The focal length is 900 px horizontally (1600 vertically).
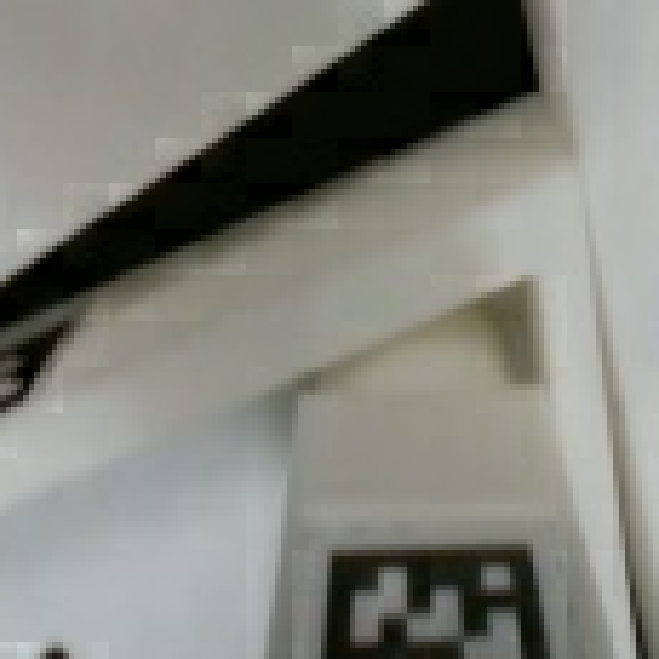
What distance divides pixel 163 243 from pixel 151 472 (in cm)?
2.0

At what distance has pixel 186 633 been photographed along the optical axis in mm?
148

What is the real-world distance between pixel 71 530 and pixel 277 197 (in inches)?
1.74

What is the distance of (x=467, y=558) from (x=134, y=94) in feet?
0.16

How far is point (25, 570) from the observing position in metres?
0.15

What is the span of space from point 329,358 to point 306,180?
26 millimetres

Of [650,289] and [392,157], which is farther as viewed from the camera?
[392,157]

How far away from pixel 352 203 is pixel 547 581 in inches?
1.92

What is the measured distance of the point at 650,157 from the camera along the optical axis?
105mm

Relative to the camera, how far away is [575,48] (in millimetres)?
103

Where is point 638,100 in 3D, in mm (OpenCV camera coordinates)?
(36, -15, 104)

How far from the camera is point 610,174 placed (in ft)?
0.35

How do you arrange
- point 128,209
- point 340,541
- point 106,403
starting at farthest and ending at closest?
point 128,209, point 106,403, point 340,541

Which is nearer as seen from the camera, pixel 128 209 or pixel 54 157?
pixel 54 157

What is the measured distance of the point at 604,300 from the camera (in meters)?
0.11

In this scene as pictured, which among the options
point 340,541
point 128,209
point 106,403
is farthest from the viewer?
point 128,209

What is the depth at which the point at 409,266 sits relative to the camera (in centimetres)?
11.1

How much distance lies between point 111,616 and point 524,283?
0.07m

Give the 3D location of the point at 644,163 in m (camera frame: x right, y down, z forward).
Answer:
(0.038, -0.011, 0.105)

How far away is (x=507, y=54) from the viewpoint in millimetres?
131

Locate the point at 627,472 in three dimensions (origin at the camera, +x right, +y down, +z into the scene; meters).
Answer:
(0.038, 0.010, 0.114)

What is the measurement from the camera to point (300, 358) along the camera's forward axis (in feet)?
0.38

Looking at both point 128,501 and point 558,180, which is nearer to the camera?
point 558,180
